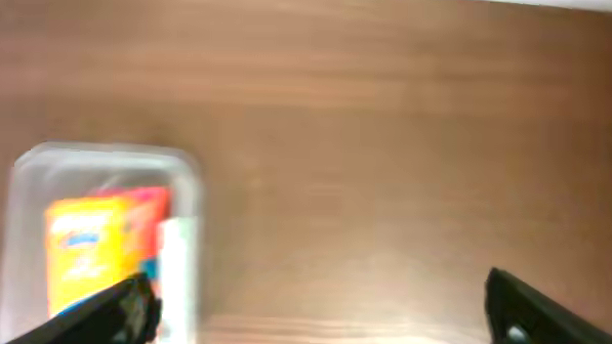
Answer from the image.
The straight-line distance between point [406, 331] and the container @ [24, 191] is 39.6 centimetres.
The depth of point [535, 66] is 40.8 centimetres.
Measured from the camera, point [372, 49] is 39.5 centimetres away.
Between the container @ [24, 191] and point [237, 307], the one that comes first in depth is the container @ [24, 191].
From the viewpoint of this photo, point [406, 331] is 37.5 centimetres away.
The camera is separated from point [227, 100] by 37.9 centimetres.
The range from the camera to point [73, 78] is 37.0 centimetres.
